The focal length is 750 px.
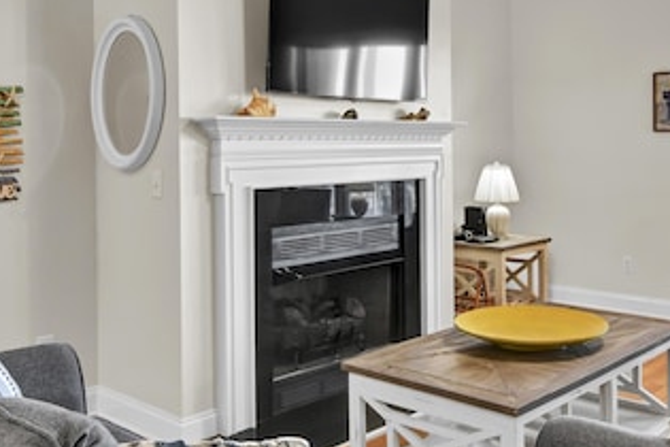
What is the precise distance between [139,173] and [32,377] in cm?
134

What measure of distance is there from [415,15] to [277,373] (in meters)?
1.96

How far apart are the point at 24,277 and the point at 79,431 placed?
271cm

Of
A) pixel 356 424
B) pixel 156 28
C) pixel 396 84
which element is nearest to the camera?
pixel 356 424

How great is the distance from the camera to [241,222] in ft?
11.0

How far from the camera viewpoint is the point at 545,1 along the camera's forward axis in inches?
220

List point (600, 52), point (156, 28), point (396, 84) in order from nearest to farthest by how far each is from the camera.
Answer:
point (156, 28) < point (396, 84) < point (600, 52)

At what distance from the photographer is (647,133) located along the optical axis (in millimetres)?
5110

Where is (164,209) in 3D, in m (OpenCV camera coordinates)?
(-0.71, -0.07, 3.31)

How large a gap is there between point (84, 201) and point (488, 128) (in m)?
3.15

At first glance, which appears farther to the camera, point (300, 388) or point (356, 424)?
point (300, 388)

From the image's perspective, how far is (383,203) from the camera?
3.97 metres

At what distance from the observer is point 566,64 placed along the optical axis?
18.1 ft

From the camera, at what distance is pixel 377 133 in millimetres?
3796

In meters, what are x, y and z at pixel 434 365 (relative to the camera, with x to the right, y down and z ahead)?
(0.34, 0.47, 2.51)

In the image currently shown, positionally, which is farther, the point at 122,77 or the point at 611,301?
the point at 611,301

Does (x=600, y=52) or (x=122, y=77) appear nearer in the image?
(x=122, y=77)

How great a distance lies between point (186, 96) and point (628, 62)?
11.3 ft

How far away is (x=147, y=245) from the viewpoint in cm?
341

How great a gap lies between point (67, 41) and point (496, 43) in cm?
335

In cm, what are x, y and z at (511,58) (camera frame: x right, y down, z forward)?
(143, -134, 584)

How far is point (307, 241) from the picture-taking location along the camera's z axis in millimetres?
3666

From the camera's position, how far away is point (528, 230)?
5887mm
